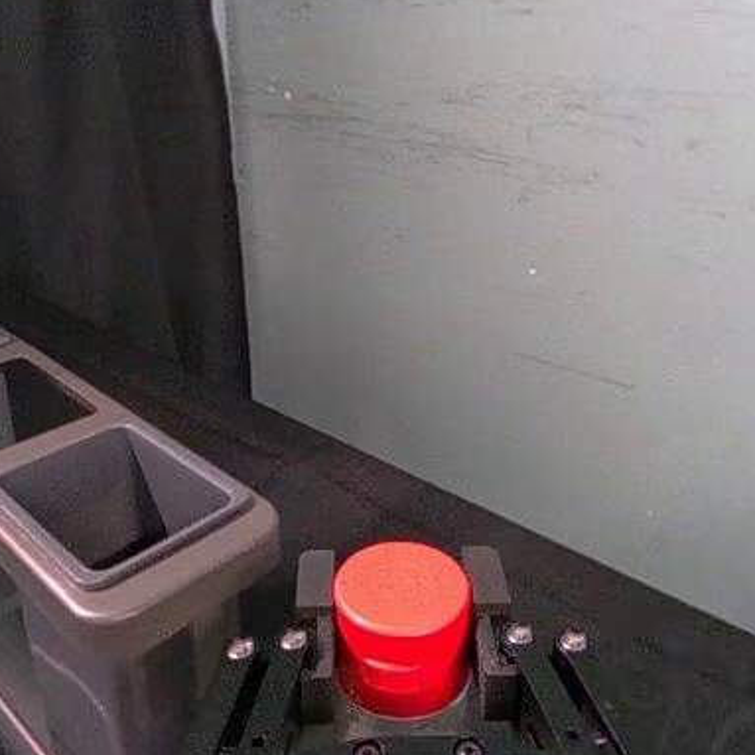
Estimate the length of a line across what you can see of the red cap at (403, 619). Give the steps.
Actual size ≈ 2.8 cm
Edge pixels: (403, 541), (403, 716)
Apparent size = 716 - 541 = 175 px
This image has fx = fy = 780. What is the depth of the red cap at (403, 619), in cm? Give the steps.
Distance from the camera = focal length · actual size / apparent size = 780 · 2.8 / 175 = 12.5 cm
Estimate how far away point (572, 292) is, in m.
0.718
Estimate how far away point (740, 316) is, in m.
0.625
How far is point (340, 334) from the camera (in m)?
0.939
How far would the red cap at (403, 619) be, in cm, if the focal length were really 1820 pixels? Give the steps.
Distance from the camera = focal length · actual size / apparent size = 1820 · 2.8 / 175 = 29.1 cm
